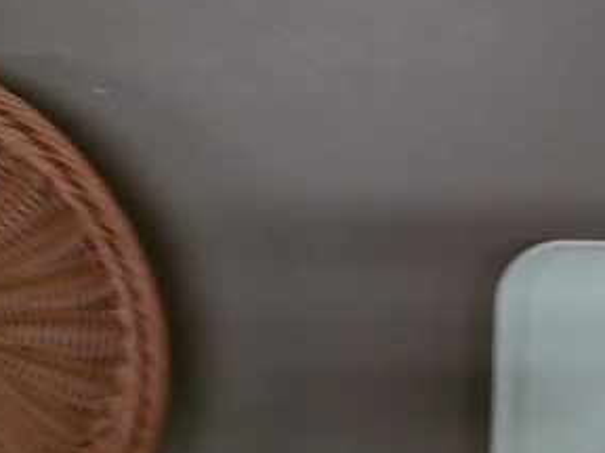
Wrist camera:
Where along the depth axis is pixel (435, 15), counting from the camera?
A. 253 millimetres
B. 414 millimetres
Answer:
B.
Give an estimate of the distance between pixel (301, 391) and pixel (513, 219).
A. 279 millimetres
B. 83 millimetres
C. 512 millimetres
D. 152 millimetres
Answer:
D.
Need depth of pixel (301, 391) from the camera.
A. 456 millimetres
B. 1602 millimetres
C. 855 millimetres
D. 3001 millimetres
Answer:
A.
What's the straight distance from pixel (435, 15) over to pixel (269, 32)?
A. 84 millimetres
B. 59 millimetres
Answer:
A.
